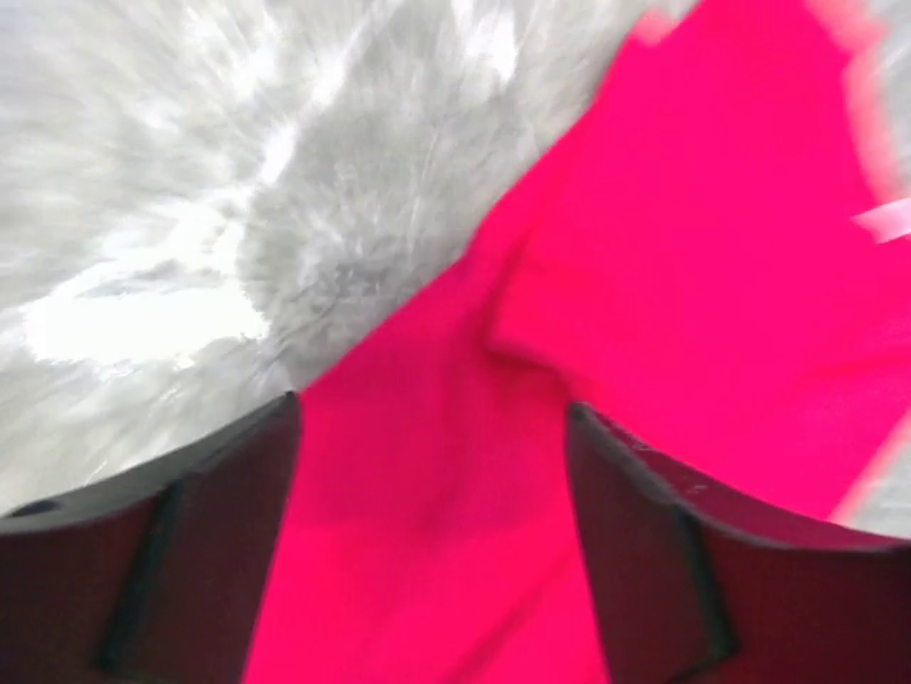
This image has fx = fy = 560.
> Is the red cloth @ column 678, row 277 right of the gripper or left of it?
Right.
> With 4.9 centimeters more along my pointing direction, would I still be short of the red cloth @ column 678, row 277? Answer yes or no.
Yes.
